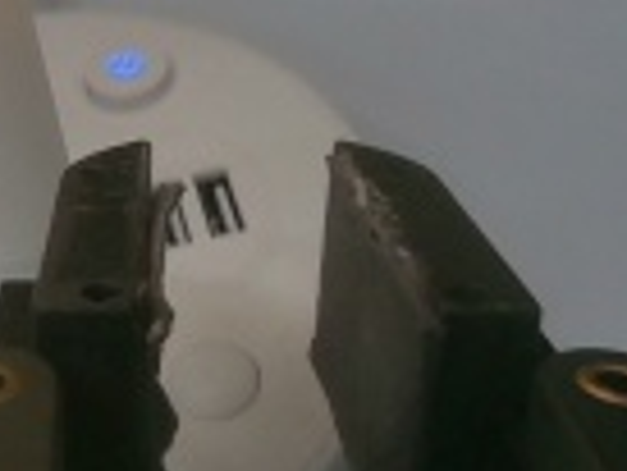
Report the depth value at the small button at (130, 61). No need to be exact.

18 centimetres

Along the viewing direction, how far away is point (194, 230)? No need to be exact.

16 centimetres

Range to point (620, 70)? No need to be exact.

22 centimetres

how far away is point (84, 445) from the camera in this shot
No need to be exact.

8 centimetres

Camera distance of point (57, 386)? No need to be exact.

7 centimetres

